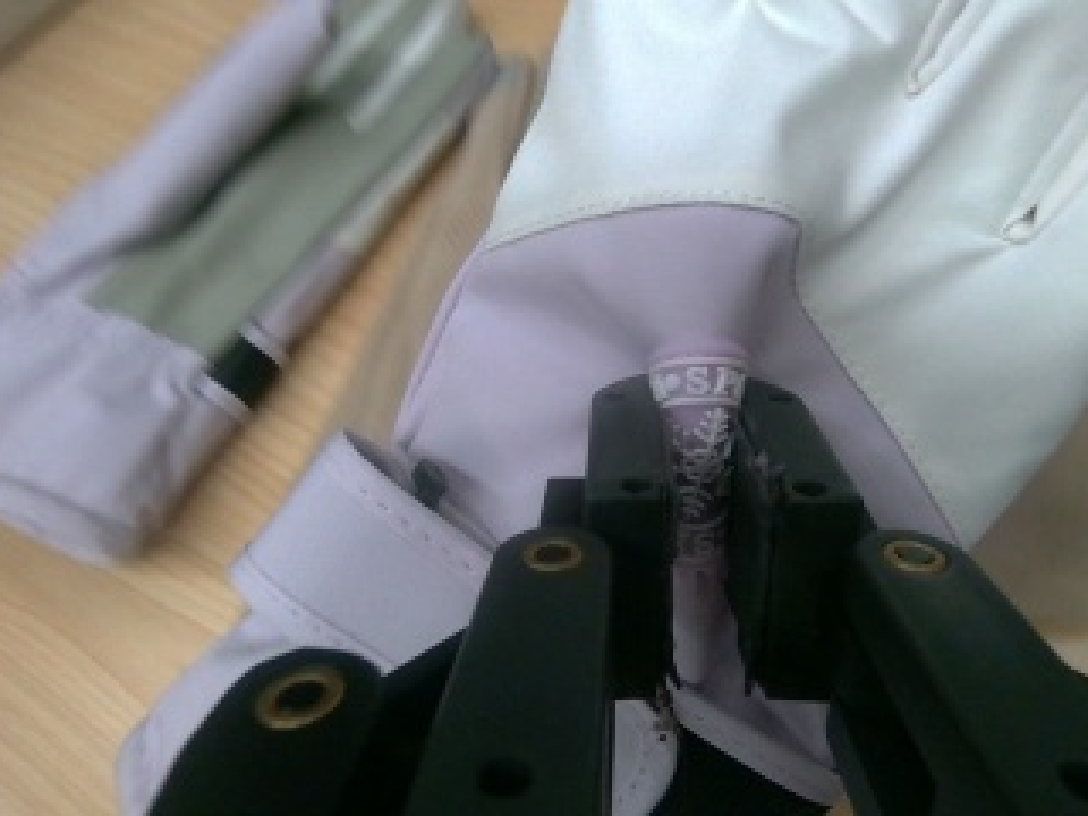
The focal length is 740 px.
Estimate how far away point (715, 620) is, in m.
0.10
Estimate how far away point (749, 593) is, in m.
0.08
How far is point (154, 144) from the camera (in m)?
0.24
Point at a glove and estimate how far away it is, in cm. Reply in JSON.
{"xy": [79, 382], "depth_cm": 21.1}
